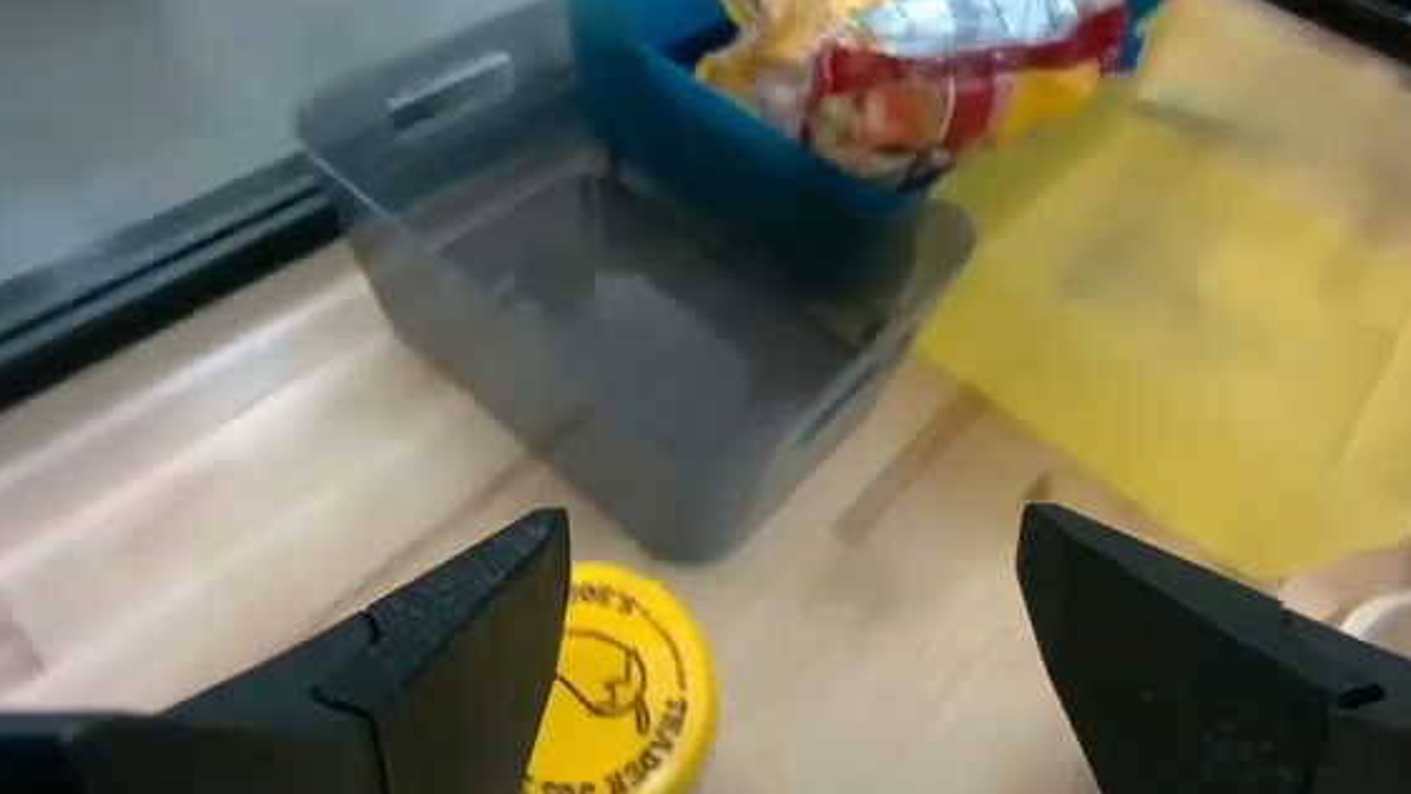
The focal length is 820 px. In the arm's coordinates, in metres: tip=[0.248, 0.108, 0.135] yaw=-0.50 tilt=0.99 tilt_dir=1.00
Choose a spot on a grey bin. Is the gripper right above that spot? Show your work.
Grey bin: pixel (641, 368)
Spot straight below the gripper: (706, 783)
Gap right in the picture ≈ -0.027 m
Gap up in the picture ≈ 0.146 m
Picture right, in the arm's axes = (cos(yaw), sin(yaw)) = (cos(-0.50), sin(-0.50)) = (0.878, -0.479)
Picture up, in the arm's axes = (-sin(yaw), cos(yaw)) = (0.479, 0.878)
Move = gap right × picture right + gap up × picture up = -0.027 × (0.878, -0.479) + 0.146 × (0.479, 0.878) = (0.046, 0.141) m
Goal = tip + move = (0.248, 0.108) + (0.046, 0.141) = (0.294, 0.249) m
Length of the move = √(0.046² + 0.141²) = 0.148 m
Lined up (within 0.02 m)? 0.148 ≥ 0.02, so no
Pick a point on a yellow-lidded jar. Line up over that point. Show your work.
Yellow-lidded jar: pixel (616, 707)
Spot straight below the gripper: (706, 783)
Gap right in the picture ≈ -0.024 m
Gap up in the picture ≈ -0.011 m (as if seen from straight overhead; perspective puts the point's pixel above the landing spot)
Picture right, in the arm's axes = (cos(yaw), sin(yaw)) = (cos(-0.50), sin(-0.50)) = (0.878, -0.479)
Picture up, in the arm's axes = (-sin(yaw), cos(yaw)) = (0.479, 0.878)
Move = gap right × picture right + gap up × picture up = -0.024 × (0.878, -0.479) + (-0.011) × (0.479, 0.878) = (-0.026, 0.002) m
Goal = tip + move = (0.248, 0.108) + (-0.026, 0.002) = (0.222, 0.110) m
Length of the move = √((-0.026)² + 0.002²) = 0.026 m
Lined up already (within 0.02 m)? 0.026 ≥ 0.02, so no
